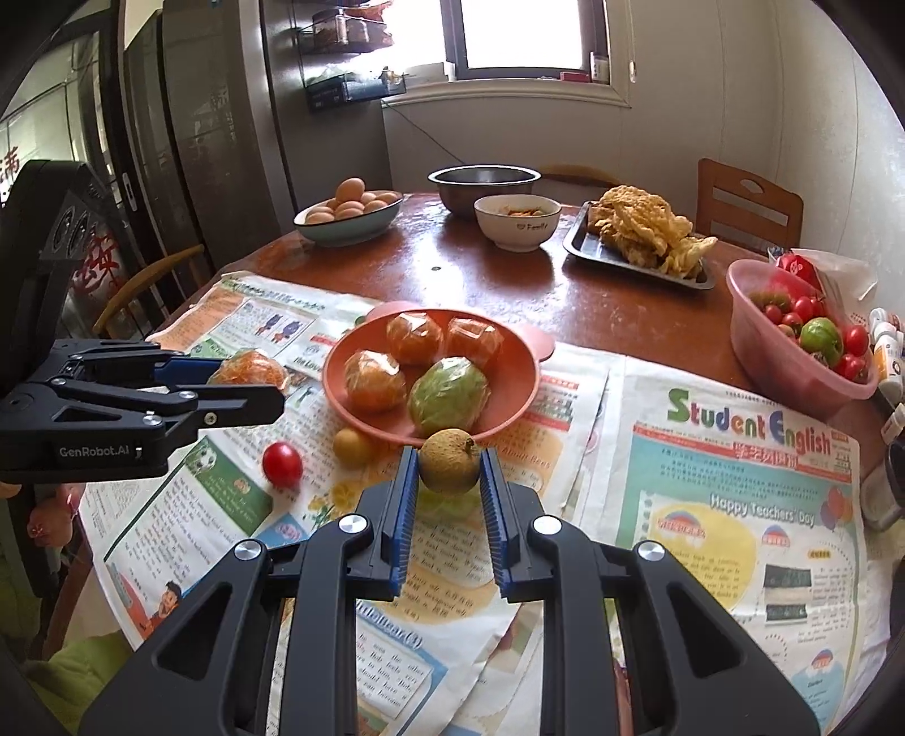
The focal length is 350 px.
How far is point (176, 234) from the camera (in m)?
1.030
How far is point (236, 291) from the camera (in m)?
0.418
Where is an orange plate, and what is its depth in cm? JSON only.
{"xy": [513, 376], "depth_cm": 24.5}
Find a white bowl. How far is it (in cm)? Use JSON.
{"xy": [513, 234], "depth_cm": 39.7}
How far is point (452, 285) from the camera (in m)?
0.379
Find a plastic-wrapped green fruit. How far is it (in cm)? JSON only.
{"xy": [451, 394], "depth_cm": 20.3}
